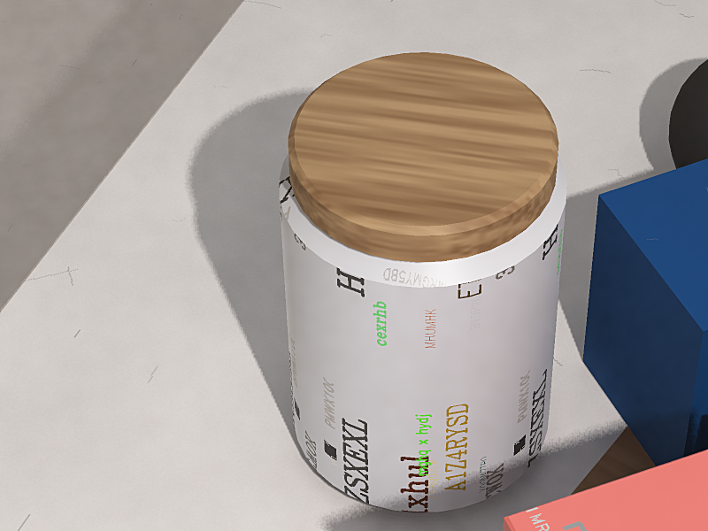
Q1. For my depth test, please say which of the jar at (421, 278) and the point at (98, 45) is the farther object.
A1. the point at (98, 45)

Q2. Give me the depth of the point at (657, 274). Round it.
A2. ~64 cm

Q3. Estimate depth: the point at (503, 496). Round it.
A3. ~69 cm

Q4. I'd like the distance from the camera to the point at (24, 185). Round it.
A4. ~195 cm

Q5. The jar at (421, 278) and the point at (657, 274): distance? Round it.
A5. ~9 cm

